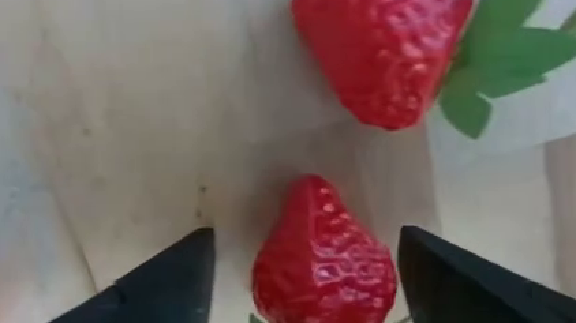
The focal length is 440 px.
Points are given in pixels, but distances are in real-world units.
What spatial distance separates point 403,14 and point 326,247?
45 millimetres

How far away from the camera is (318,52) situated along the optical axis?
0.289 feet

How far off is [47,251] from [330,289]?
0.06 m

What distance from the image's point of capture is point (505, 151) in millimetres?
110

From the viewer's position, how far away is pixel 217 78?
0.310 ft

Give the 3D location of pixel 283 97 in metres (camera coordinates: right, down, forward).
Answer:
(-0.001, -0.014, 0.098)

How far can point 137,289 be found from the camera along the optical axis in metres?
0.07

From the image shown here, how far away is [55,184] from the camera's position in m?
0.09

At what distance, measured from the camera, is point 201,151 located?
9.8 centimetres

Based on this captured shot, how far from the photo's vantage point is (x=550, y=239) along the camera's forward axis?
0.12 metres

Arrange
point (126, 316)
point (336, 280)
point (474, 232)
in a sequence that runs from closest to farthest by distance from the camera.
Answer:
1. point (126, 316)
2. point (336, 280)
3. point (474, 232)

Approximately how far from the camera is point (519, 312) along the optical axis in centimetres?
6.5

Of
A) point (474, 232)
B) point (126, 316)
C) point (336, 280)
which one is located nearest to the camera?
point (126, 316)

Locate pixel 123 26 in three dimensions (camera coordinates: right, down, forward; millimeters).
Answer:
(-33, -27, 89)

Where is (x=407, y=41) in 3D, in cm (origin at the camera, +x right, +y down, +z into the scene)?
(2.0, -2.0, 7.6)

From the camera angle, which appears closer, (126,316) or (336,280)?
(126,316)

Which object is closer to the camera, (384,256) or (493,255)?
(384,256)

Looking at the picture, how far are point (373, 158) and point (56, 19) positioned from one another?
7.3 cm

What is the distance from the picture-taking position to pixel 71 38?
8.8 cm

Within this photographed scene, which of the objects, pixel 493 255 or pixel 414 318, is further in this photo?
pixel 493 255

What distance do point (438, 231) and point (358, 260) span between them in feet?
0.11

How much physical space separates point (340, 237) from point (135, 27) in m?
0.06

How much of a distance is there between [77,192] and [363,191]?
0.07m
